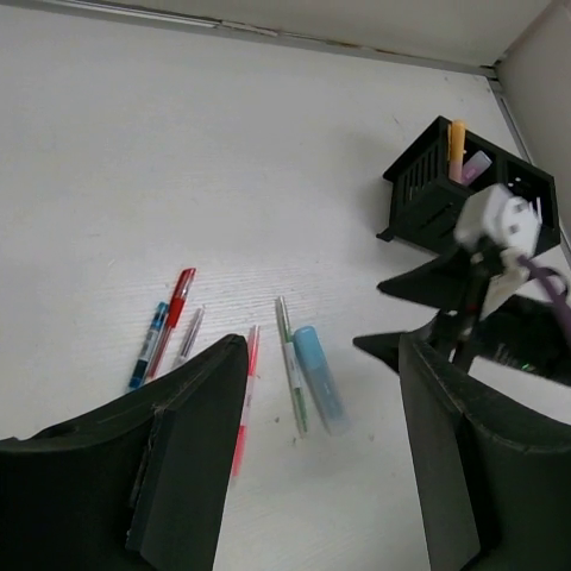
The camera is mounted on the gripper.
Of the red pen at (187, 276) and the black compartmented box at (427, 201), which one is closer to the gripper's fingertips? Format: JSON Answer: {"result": "red pen"}
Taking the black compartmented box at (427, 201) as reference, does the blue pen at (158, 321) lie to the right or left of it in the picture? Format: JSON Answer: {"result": "left"}
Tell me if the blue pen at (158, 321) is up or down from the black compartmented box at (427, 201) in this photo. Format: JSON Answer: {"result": "down"}
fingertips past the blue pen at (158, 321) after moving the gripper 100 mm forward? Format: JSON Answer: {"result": false}
